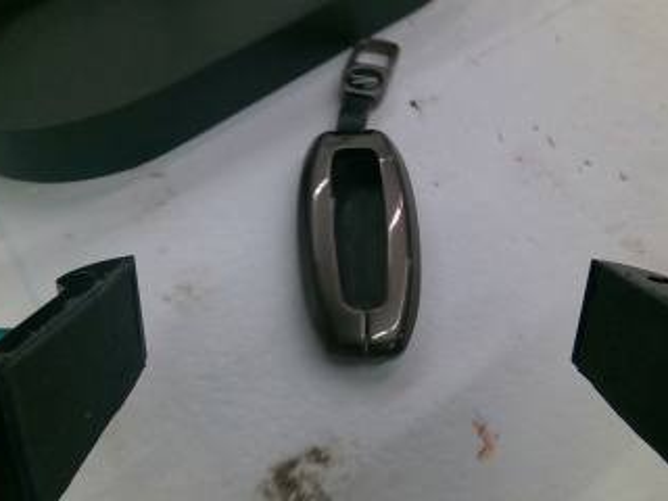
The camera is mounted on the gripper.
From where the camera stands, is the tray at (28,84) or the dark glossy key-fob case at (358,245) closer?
the dark glossy key-fob case
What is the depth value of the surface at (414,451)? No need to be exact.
~0.14 meters
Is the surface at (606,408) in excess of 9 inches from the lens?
no
